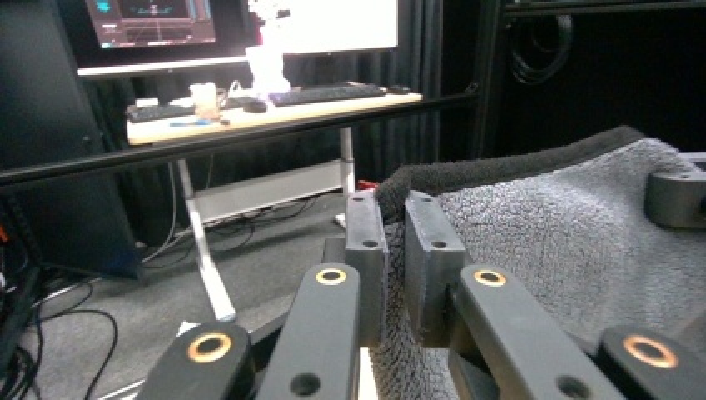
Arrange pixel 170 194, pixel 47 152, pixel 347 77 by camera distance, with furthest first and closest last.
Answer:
1. pixel 347 77
2. pixel 170 194
3. pixel 47 152

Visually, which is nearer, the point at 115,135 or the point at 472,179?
the point at 472,179

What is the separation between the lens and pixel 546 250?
13.3 cm

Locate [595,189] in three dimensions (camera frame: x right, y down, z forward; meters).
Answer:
(0.106, -0.005, 0.157)

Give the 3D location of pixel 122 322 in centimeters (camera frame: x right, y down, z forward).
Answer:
(-87.1, 45.9, 135.1)

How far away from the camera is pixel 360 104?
124.7cm

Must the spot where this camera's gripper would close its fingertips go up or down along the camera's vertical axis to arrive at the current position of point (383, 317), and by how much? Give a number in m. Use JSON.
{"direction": "down", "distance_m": 0.019}

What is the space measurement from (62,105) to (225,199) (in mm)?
636

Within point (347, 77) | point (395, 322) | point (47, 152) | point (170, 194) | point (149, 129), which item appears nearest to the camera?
point (395, 322)

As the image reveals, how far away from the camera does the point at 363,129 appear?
2266mm

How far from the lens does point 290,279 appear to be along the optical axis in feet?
5.100

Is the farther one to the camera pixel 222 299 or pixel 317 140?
pixel 317 140

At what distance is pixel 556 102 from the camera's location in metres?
1.261

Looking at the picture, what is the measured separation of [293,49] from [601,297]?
1527 millimetres

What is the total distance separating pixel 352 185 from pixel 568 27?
3.557 feet

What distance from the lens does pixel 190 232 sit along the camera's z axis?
1.854 meters

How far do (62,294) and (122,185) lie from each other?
509mm

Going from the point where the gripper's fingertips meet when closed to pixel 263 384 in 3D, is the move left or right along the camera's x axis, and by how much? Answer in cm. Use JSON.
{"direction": "left", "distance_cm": 2.1}

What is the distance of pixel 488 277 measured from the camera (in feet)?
0.235

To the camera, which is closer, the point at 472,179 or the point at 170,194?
the point at 472,179

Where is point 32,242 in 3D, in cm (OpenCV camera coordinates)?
(-132.5, 17.3, 147.9)

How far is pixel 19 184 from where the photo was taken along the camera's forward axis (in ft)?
2.446

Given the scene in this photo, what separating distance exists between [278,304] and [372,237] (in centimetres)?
142.9

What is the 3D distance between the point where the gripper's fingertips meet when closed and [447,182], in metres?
0.028

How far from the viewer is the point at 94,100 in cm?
151.8

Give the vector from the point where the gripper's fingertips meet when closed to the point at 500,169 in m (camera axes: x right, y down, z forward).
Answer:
(0.047, -0.019, 0.024)

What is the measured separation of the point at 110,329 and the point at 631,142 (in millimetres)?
1628
